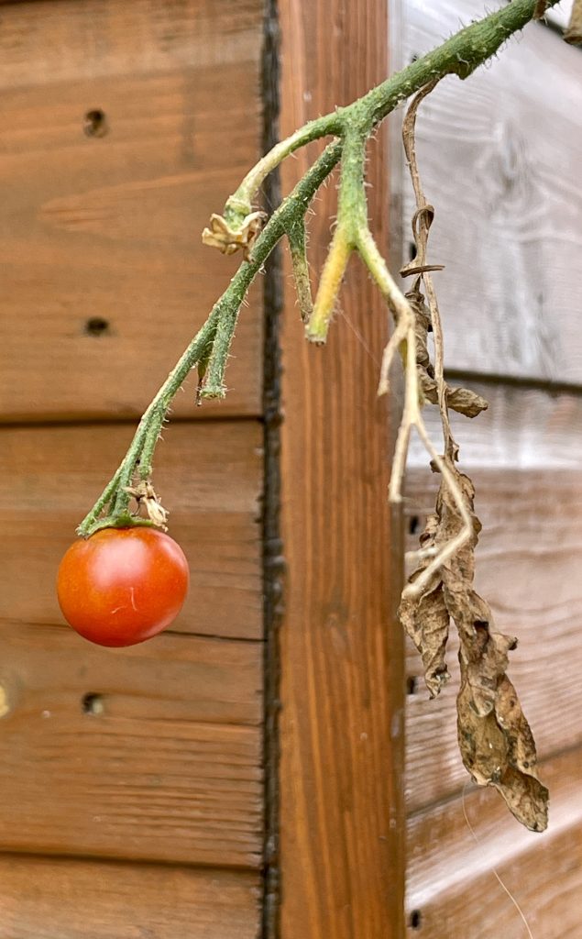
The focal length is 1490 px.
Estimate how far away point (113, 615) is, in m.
0.30
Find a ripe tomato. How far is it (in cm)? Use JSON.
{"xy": [122, 585], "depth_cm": 29.7}
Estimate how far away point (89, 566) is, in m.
0.30
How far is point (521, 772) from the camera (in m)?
0.28
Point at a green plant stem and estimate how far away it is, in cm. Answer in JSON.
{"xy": [198, 351], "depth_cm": 27.5}
